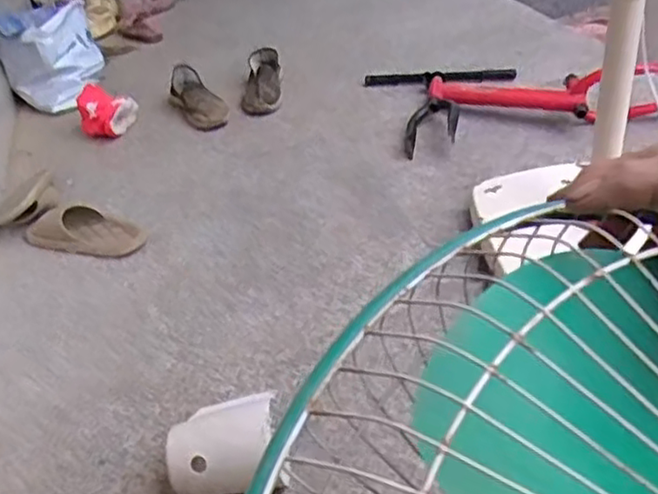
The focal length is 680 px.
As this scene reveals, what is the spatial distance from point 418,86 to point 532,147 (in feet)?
1.041

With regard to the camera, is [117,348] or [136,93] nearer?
[117,348]

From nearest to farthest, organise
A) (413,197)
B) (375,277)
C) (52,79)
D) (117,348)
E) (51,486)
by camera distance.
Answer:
(51,486), (117,348), (375,277), (413,197), (52,79)

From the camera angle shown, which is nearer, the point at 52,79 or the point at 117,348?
the point at 117,348

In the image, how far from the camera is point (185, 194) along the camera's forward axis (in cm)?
136.6

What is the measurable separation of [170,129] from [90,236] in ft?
1.431

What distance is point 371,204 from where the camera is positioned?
130.1 cm

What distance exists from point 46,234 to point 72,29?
64.0 centimetres

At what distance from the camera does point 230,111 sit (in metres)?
1.584

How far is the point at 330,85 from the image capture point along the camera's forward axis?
1.686m

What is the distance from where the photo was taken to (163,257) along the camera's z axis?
121.1cm

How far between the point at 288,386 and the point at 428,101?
77.9 cm

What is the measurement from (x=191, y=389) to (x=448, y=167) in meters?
0.688

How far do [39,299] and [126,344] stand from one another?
0.666 feet

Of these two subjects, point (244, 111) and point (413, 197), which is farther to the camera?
point (244, 111)

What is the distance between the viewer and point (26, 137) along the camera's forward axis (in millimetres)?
1575

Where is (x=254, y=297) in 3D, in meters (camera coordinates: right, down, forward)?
(-0.122, 0.083, 1.115)

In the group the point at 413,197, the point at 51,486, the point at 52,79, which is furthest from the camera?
the point at 52,79

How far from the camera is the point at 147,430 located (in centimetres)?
91.8

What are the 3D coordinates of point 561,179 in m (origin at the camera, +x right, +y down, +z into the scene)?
(0.409, -0.119, 1.198)

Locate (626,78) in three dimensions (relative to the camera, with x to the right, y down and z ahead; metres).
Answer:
(0.612, -0.347, 1.403)

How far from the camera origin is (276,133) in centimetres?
154.8

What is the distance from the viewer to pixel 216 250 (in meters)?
1.218
